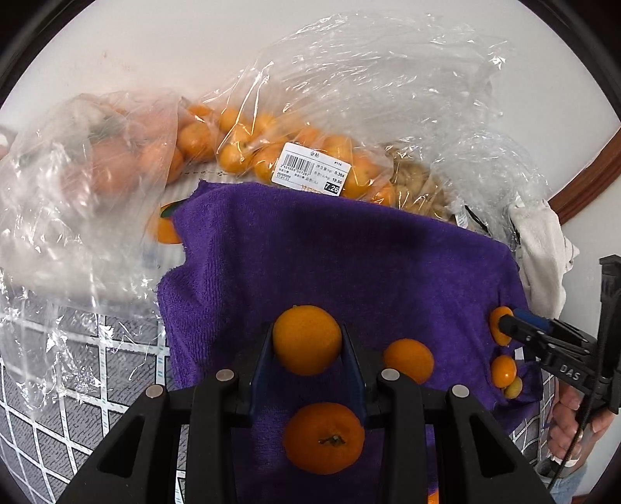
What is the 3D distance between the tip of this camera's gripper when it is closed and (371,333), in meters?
0.051

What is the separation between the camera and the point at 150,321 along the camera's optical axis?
4.48 inches

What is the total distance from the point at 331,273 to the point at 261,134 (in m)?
0.126

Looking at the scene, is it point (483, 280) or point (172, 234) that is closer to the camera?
point (172, 234)

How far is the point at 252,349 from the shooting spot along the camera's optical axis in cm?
9.4

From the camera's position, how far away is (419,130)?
0.207 m

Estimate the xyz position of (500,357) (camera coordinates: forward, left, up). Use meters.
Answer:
(0.167, -0.192, -0.088)

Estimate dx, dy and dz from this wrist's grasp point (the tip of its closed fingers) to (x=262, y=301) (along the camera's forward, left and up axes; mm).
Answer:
(7, 26, 16)

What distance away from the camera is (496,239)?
288mm

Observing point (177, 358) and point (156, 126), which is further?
point (156, 126)

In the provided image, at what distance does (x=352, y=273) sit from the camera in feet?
0.555

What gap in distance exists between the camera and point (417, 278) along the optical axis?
191 mm

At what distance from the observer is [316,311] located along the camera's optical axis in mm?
110

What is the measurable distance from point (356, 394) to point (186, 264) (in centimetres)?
10.2

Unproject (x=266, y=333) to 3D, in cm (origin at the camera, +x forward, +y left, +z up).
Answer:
(10.6, 1.8, -3.0)

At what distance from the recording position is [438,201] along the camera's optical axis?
21.0cm

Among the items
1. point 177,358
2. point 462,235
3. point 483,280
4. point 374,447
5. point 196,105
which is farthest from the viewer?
point 483,280

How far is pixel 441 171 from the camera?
0.222 m

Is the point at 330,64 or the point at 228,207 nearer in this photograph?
the point at 228,207

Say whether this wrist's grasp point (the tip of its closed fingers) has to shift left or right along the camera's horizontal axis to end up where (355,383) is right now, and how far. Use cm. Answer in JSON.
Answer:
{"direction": "right", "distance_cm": 1.8}

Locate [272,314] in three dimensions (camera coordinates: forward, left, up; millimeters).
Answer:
(137, 20, -27)

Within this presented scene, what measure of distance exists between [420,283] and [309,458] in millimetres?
162

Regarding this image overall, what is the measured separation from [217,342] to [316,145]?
0.550 ft

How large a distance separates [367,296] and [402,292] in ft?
0.114

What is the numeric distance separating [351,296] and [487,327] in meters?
0.170

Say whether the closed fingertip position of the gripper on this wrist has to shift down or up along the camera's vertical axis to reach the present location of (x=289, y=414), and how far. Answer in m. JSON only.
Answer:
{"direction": "down", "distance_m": 0.047}

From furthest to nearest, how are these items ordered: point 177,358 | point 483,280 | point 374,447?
point 483,280
point 374,447
point 177,358
